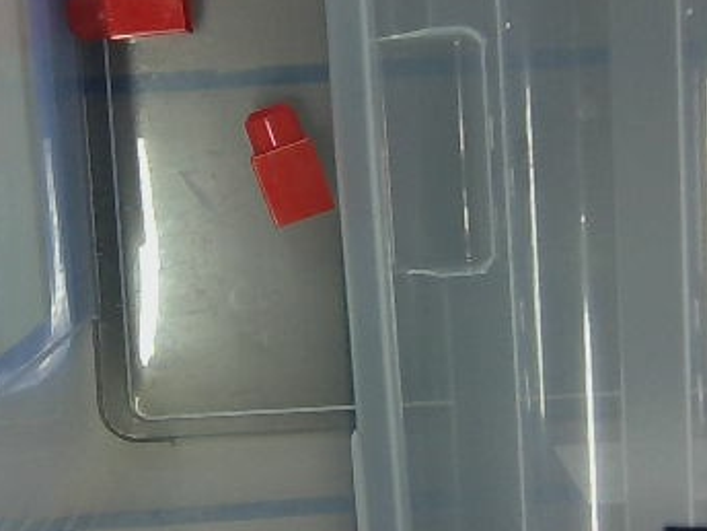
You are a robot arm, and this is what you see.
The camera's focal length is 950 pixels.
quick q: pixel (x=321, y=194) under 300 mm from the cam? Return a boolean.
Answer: False
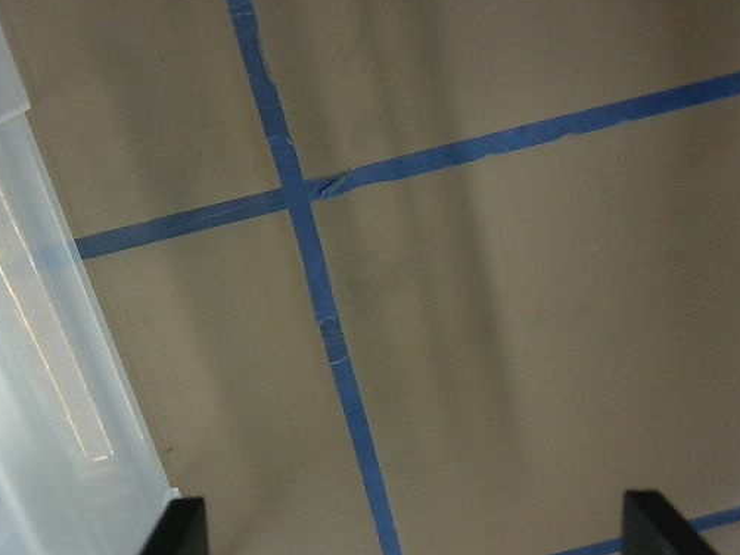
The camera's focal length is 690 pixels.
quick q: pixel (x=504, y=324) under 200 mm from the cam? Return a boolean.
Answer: False
